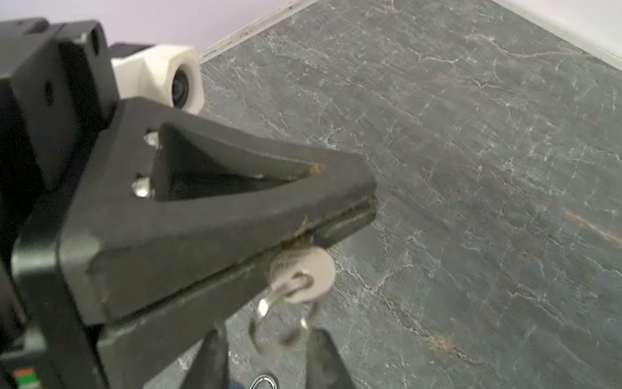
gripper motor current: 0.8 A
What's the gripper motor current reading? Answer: 0.8 A
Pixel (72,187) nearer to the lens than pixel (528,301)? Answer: Yes
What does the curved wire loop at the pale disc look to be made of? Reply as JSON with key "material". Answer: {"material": "metal"}
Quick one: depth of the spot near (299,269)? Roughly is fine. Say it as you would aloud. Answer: Eleven centimetres
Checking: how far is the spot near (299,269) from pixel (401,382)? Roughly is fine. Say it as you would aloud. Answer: Twenty-nine centimetres
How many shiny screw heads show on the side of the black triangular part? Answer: two
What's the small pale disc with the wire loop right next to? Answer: the big black gripper jaw
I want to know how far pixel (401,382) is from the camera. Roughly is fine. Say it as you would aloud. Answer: Thirty-seven centimetres
